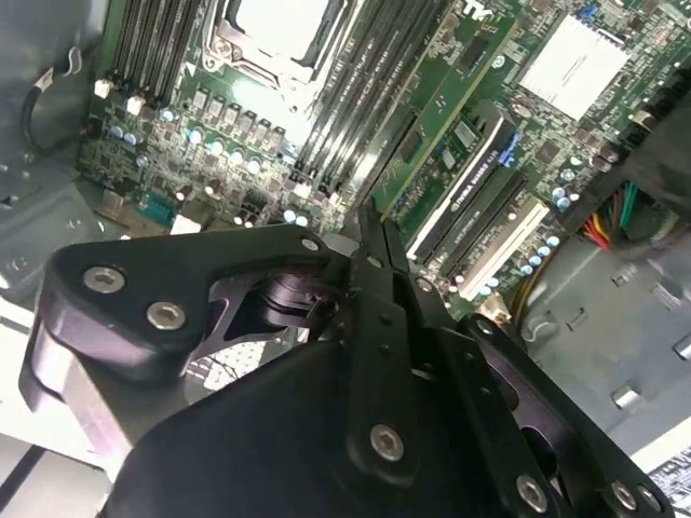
Which has the larger depth value, the spot at pixel x=626, y=158 or the spot at pixel x=476, y=151?
The spot at pixel x=626, y=158
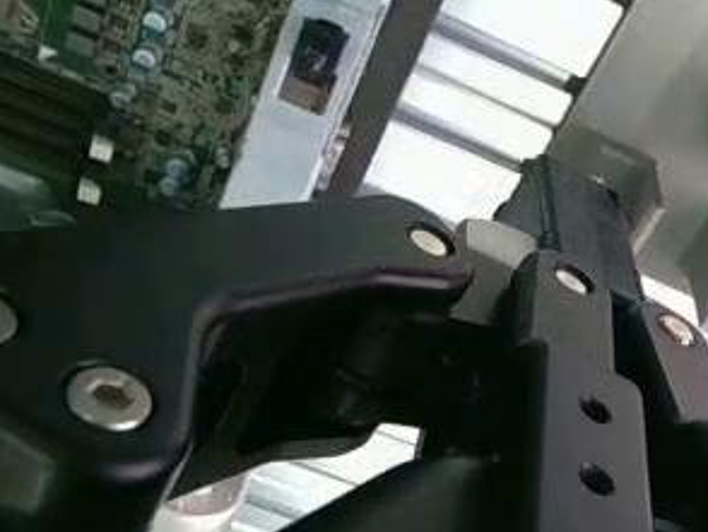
Which has the larger depth value, the spot at pixel x=304, y=22 or the spot at pixel x=97, y=162?
The spot at pixel x=97, y=162
